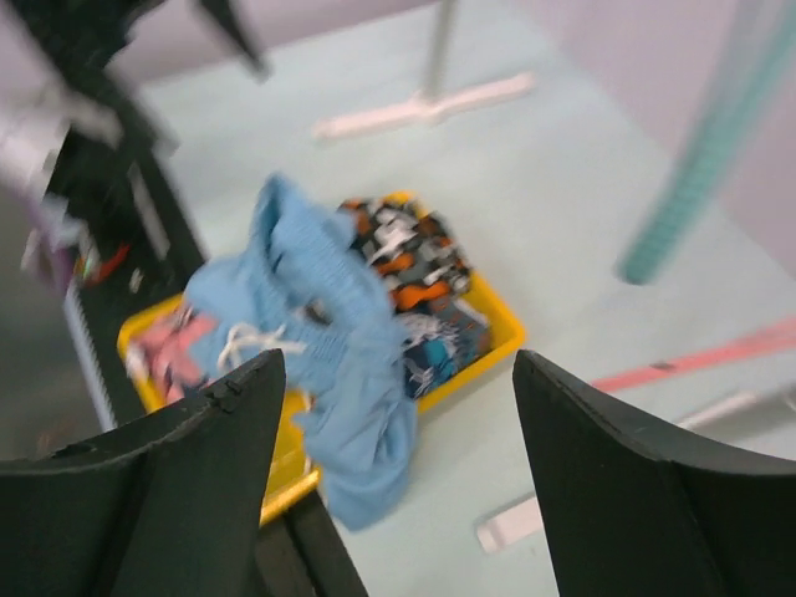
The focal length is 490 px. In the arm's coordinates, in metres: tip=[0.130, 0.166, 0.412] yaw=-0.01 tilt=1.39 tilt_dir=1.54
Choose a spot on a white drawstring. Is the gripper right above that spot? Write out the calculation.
White drawstring: at (244, 336)
Going straight down, the gripper lands at: (375, 493)
Offset right in the picture ≈ -0.129 m
Offset up in the picture ≈ 0.140 m
Picture right, in the arm's axes = (cos(yaw), sin(yaw)) = (cos(-0.01), sin(-0.01)) = (1.000, -0.010)
Picture up, in the arm's axes = (-sin(yaw), cos(yaw)) = (0.010, 1.000)
Move = offset right * picture right + offset up * picture up = -0.129 * (1.000, -0.010) + 0.140 * (0.010, 1.000) = (-0.128, 0.141) m
Target = tip + move = (0.130, 0.166) + (-0.128, 0.141) = (0.002, 0.307) m
Length of the move = sqrt((-0.128)^2 + 0.141^2) = 0.190 m
Lined up (within 0.02 m)? 0.190 >= 0.02, so no
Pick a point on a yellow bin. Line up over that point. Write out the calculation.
Yellow bin: at (286, 473)
Going straight down, the gripper lands at: (375, 493)
Offset right in the picture ≈ -0.091 m
Offset up in the picture ≈ 0.030 m
Picture right, in the arm's axes = (cos(yaw), sin(yaw)) = (cos(-0.01), sin(-0.01)) = (1.000, -0.010)
Picture up, in the arm's axes = (-sin(yaw), cos(yaw)) = (0.010, 1.000)
Move = offset right * picture right + offset up * picture up = -0.091 * (1.000, -0.010) + 0.030 * (0.010, 1.000) = (-0.091, 0.031) m
Target = tip + move = (0.130, 0.166) + (-0.091, 0.031) = (0.039, 0.197) m
Length of the move = sqrt((-0.091)^2 + 0.031^2) = 0.096 m
Lined up already (within 0.02 m)? 0.096 >= 0.02, so no
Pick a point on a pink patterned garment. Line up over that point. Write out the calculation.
Pink patterned garment: at (164, 345)
Going straight down, the gripper lands at: (375, 493)
Offset right in the picture ≈ -0.220 m
Offset up in the picture ≈ 0.146 m
Picture right, in the arm's axes = (cos(yaw), sin(yaw)) = (cos(-0.01), sin(-0.01)) = (1.000, -0.010)
Picture up, in the arm's axes = (-sin(yaw), cos(yaw)) = (0.010, 1.000)
Move = offset right * picture right + offset up * picture up = -0.220 * (1.000, -0.010) + 0.146 * (0.010, 1.000) = (-0.219, 0.148) m
Target = tip + move = (0.130, 0.166) + (-0.219, 0.148) = (-0.089, 0.314) m
Length of the move = sqrt((-0.219)^2 + 0.148^2) = 0.264 m
Lined up already (within 0.02 m)? 0.264 >= 0.02, so no
